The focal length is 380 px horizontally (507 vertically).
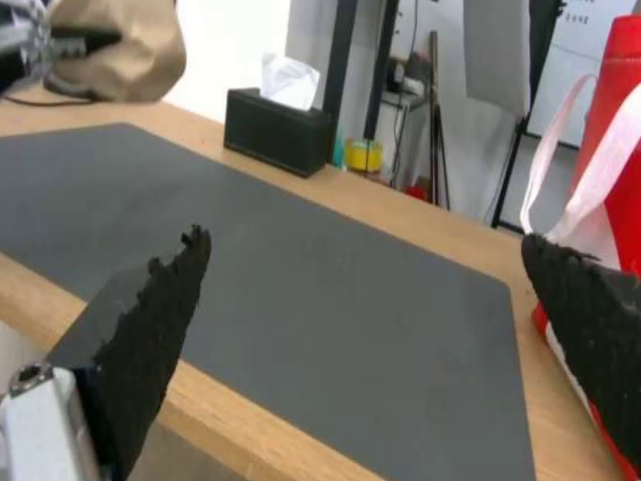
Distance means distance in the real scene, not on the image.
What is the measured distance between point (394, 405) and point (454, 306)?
0.20 meters

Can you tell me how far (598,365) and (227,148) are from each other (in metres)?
0.80

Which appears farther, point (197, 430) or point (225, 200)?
point (225, 200)

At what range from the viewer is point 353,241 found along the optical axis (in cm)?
59.4

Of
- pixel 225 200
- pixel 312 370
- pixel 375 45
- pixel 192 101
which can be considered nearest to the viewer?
pixel 312 370

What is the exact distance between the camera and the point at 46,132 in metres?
0.67

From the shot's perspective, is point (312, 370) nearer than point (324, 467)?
No

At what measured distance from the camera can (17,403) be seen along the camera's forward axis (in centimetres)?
6.4

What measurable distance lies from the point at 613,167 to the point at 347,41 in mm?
806

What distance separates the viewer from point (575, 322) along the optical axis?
0.314ft

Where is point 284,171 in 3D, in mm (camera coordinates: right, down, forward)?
(-73, -106, 786)

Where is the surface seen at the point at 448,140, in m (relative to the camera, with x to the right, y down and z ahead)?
(1.056, -0.614, 3.088)

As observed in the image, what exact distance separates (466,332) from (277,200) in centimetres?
35.0

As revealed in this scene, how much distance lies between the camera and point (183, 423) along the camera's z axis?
31.2 cm

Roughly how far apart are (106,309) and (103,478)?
0.082 ft

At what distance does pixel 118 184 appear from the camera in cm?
57.7

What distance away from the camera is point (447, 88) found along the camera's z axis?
2.99m

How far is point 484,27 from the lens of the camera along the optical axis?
1756 mm

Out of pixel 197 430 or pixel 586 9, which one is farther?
pixel 586 9

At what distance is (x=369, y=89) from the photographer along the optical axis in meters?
1.55

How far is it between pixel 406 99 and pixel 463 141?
1165mm

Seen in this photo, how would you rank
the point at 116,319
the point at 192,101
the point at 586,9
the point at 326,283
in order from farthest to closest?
the point at 586,9
the point at 192,101
the point at 326,283
the point at 116,319

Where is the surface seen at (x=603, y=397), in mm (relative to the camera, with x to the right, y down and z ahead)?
(69, 29, 88)
